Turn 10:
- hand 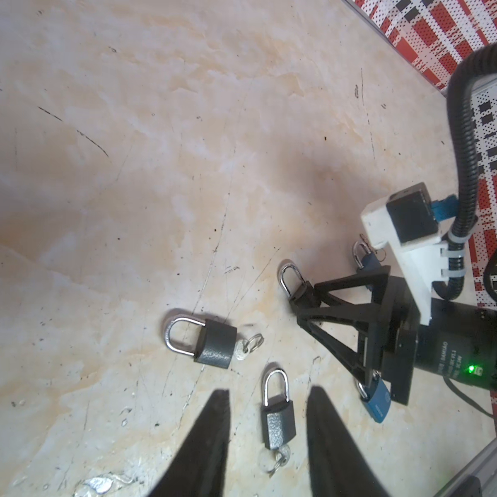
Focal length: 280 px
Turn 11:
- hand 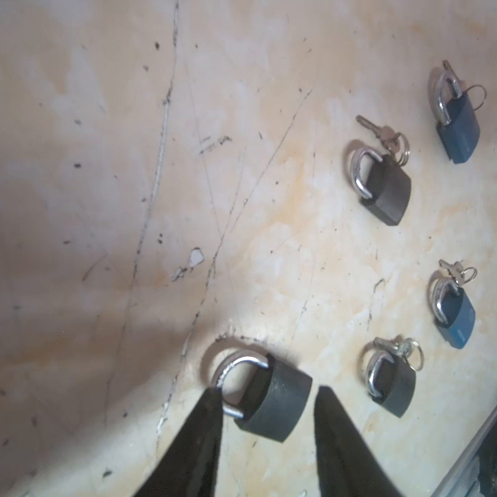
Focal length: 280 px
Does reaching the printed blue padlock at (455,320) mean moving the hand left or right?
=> Right.
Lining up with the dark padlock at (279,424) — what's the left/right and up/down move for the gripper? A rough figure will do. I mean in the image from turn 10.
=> 0 in to the right, 6 in down.
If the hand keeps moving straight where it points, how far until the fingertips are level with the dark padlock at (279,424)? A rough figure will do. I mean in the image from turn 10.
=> 4 in.
